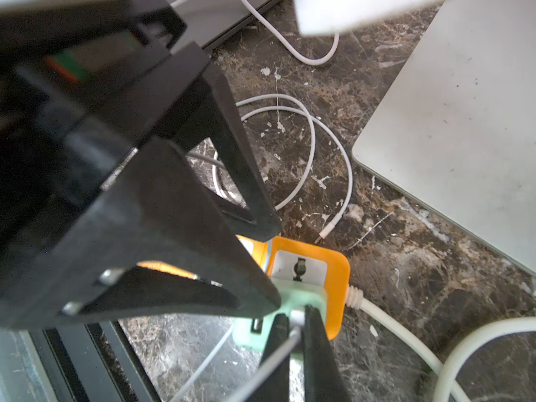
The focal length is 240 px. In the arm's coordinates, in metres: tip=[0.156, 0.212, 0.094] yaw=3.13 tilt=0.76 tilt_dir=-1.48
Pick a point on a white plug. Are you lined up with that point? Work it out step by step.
White plug: pixel (297, 316)
Spot straight below the gripper: (307, 296)
Error right in the image ≈ 0.000 m
Error up in the image ≈ 0.002 m
Image right, in the arm's axes = (cos(yaw), sin(yaw)) = (cos(3.13), sin(3.13)) = (-1.000, 0.012)
Image up, in the arm's axes = (-sin(yaw), cos(yaw)) = (-0.012, -1.000)
Move = error right * image right + error up * image up = 0.000 * (-1.000, 0.012) + 0.002 * (-0.012, -1.000) = (0.000, -0.002) m
New position = tip + move = (0.156, 0.212) + (0.000, -0.002) = (0.156, 0.210) m
Distance to move = sqrt(0.000^2 + (-0.002)^2) = 0.002 m
Lined up (within 0.02 m)? 0.002 < 0.02, so yes
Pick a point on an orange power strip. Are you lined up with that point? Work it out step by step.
Orange power strip: pixel (338, 289)
Spot straight below the gripper: (307, 296)
Error right in the image ≈ 0.020 m
Error up in the image ≈ 0.007 m
Image right, in the arm's axes = (cos(yaw), sin(yaw)) = (cos(3.13), sin(3.13)) = (-1.000, 0.012)
Image up, in the arm's axes = (-sin(yaw), cos(yaw)) = (-0.012, -1.000)
Move = error right * image right + error up * image up = 0.020 * (-1.000, 0.012) + 0.007 * (-0.012, -1.000) = (-0.020, -0.007) m
New position = tip + move = (0.156, 0.212) + (-0.020, -0.007) = (0.136, 0.205) m
Distance to move = sqrt((-0.020)^2 + (-0.007)^2) = 0.021 m
Lined up (within 0.02 m)? 0.021 >= 0.02, so no
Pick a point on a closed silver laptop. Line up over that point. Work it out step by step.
Closed silver laptop: pixel (510, 122)
Spot straight below the gripper: (307, 296)
Error right in the image ≈ 0.150 m
Error up in the image ≈ 0.115 m
Image right, in the arm's axes = (cos(yaw), sin(yaw)) = (cos(3.13), sin(3.13)) = (-1.000, 0.012)
Image up, in the arm's axes = (-sin(yaw), cos(yaw)) = (-0.012, -1.000)
Move = error right * image right + error up * image up = 0.150 * (-1.000, 0.012) + 0.115 * (-0.012, -1.000) = (-0.151, -0.113) m
New position = tip + move = (0.156, 0.212) + (-0.151, -0.113) = (0.005, 0.099) m
Distance to move = sqrt((-0.151)^2 + (-0.113)^2) = 0.189 m
Lined up to begin with (within 0.02 m)? 0.189 >= 0.02, so no
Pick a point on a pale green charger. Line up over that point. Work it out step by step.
Pale green charger: pixel (246, 331)
Spot straight below the gripper: (307, 296)
Error right in the image ≈ -0.023 m
Error up in the image ≈ -0.005 m
Image right, in the arm's axes = (cos(yaw), sin(yaw)) = (cos(3.13), sin(3.13)) = (-1.000, 0.012)
Image up, in the arm's axes = (-sin(yaw), cos(yaw)) = (-0.012, -1.000)
Move = error right * image right + error up * image up = -0.023 * (-1.000, 0.012) + (-0.005) * (-0.012, -1.000) = (0.023, 0.005) m
New position = tip + move = (0.156, 0.212) + (0.023, 0.005) = (0.179, 0.217) m
Distance to move = sqrt(0.023^2 + 0.005^2) = 0.024 m
Lined up to begin with (within 0.02 m)? 0.024 >= 0.02, so no
